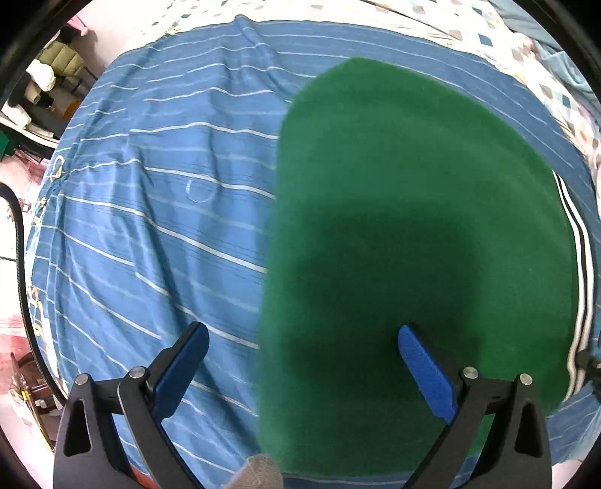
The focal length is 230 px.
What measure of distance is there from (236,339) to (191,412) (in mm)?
98

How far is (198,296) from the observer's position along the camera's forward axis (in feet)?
0.600

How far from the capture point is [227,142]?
0.207 meters

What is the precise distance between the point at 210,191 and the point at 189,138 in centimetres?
8.5

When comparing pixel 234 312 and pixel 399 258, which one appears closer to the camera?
pixel 399 258

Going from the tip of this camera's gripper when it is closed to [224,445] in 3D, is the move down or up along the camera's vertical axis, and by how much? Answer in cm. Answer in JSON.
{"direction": "down", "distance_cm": 14.5}

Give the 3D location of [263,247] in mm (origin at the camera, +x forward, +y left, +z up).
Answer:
(184, 30, 6)

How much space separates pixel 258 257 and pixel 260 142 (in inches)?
4.41

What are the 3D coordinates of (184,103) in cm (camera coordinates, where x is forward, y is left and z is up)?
(23.0, 15.6, 20.1)

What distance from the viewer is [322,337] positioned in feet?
0.405

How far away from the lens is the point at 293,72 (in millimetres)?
227

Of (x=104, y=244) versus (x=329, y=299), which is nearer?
(x=329, y=299)

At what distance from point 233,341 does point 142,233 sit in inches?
5.73

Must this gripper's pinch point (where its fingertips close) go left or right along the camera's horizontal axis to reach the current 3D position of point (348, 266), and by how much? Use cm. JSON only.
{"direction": "right", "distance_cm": 2.5}

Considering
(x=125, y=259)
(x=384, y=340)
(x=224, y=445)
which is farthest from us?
(x=125, y=259)

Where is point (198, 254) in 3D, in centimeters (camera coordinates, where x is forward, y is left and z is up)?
(18.9, 9.0, 0.0)

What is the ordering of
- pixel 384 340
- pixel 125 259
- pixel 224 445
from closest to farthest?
pixel 384 340 → pixel 224 445 → pixel 125 259

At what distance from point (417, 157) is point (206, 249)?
181mm

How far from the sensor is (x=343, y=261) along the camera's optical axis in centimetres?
12.5

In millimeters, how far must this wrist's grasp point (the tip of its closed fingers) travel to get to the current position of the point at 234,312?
74

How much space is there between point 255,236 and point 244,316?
0.065 m

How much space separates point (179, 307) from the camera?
184 mm

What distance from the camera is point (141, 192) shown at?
8.22 inches

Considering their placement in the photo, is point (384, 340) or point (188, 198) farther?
point (188, 198)

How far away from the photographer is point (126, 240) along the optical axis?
0.665 feet

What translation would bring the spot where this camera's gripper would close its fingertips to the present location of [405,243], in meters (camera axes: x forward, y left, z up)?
(-0.008, -0.059, 0.041)

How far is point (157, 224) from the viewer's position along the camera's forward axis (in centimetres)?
20.1
